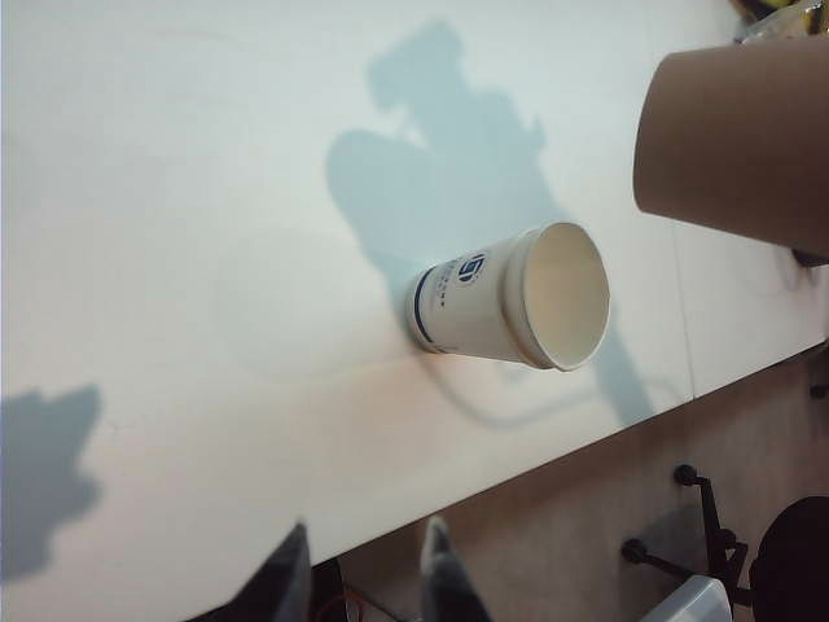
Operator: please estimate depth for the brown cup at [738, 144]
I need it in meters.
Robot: 0.169 meters
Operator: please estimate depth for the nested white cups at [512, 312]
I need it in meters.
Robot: 0.281 meters
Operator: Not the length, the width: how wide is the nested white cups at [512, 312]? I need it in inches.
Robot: 2.6 inches
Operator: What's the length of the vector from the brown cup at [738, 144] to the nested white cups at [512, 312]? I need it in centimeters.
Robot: 13.1 centimeters
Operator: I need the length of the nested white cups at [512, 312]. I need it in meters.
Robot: 0.114 meters
